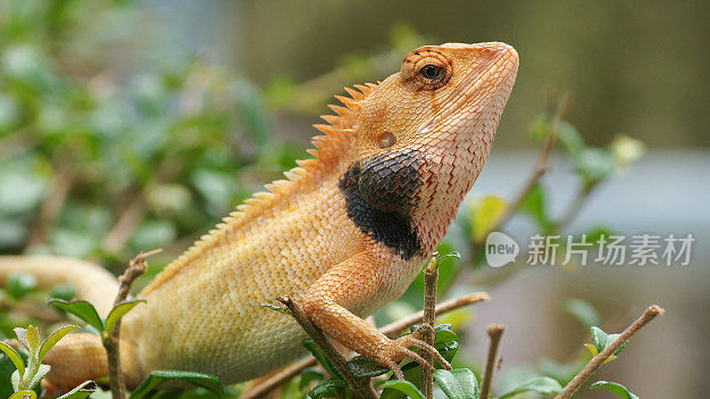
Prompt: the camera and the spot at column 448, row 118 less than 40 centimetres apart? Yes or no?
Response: yes

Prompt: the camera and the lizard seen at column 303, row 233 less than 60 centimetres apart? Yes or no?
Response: yes

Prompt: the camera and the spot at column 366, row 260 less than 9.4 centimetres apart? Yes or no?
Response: no

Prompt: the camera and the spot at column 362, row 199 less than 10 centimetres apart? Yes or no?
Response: no

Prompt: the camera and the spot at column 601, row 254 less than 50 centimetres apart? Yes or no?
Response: yes

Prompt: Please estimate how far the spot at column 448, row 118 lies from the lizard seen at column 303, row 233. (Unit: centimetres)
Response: about 3.7 centimetres

